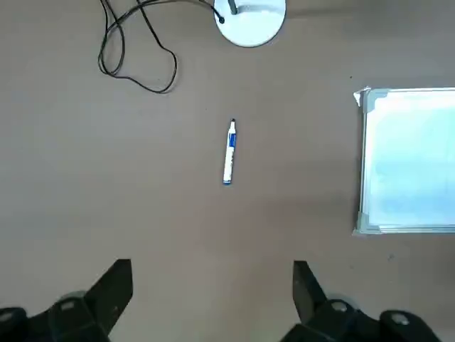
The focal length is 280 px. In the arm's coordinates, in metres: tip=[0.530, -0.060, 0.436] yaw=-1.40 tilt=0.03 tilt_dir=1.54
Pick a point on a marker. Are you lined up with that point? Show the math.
Marker: pixel (231, 133)
Spot straight below the gripper: (234, 174)
Gap right in the picture: about -0.008 m
Gap up in the picture: about 0.086 m
Picture right, in the arm's axes = (cos(yaw), sin(yaw)) = (cos(-1.40), sin(-1.40)) = (0.170, -0.985)
Picture up, in the arm's axes = (-sin(yaw), cos(yaw)) = (0.985, 0.170)
Move = gap right * picture right + gap up * picture up = -0.008 * (0.170, -0.985) + 0.086 * (0.985, 0.170) = (0.083, 0.022) m
Target = tip + move = (0.530, -0.060) + (0.083, 0.022) = (0.613, -0.038) m
Distance to move = sqrt(0.083^2 + 0.022^2) = 0.086 m
Lined up (within 0.02 m)? 0.086 >= 0.02, so no
